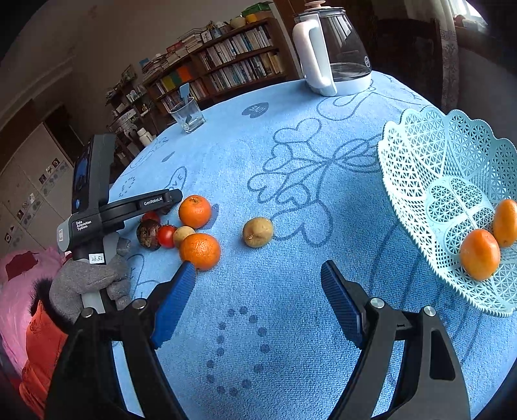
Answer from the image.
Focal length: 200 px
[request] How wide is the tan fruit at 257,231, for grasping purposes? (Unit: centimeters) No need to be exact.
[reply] 3 centimeters
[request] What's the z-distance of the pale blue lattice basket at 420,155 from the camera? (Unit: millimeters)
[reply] 149 millimeters
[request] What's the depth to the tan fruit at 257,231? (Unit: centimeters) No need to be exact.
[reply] 17 centimeters
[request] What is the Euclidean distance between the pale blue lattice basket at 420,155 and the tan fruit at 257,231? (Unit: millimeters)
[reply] 187 millimeters
